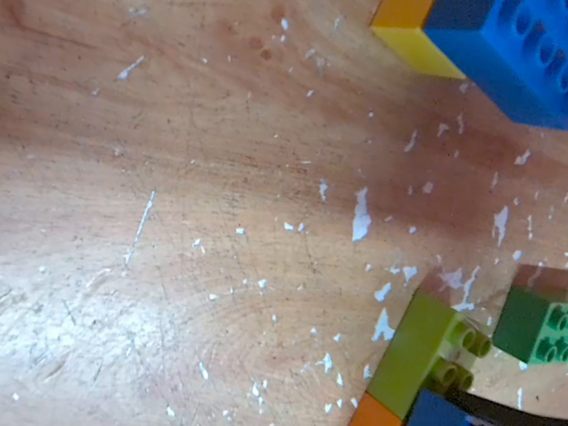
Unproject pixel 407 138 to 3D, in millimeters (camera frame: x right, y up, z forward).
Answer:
(44, 27, 216)

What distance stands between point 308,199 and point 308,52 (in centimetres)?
4.7

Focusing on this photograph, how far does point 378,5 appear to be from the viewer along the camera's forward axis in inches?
7.32

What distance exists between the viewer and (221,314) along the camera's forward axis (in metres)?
0.181

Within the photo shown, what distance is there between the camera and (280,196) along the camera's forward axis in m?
0.183

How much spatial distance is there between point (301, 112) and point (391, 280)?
0.090 meters

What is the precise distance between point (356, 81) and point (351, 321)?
0.091 meters

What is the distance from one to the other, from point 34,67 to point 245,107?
0.066 meters

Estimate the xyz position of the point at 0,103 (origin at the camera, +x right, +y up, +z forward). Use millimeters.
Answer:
(-68, 25, 114)

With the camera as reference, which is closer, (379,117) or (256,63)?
(256,63)

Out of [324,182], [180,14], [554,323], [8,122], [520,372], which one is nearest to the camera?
[8,122]

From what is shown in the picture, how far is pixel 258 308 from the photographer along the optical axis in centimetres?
19.2

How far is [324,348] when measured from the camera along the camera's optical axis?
0.222m

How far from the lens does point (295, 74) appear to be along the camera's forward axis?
0.171 m

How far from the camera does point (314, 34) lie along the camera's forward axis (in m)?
0.172

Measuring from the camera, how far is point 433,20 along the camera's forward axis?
6.70 inches

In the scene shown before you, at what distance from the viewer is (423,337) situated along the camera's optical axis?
243 mm

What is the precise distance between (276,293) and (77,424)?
0.080 m

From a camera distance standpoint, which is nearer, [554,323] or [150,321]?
[150,321]

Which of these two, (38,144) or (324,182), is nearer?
(38,144)

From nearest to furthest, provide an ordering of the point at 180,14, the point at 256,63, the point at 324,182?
the point at 180,14, the point at 256,63, the point at 324,182

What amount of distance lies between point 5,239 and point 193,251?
0.059 m

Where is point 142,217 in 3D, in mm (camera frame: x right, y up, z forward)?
(-42, -1, 150)
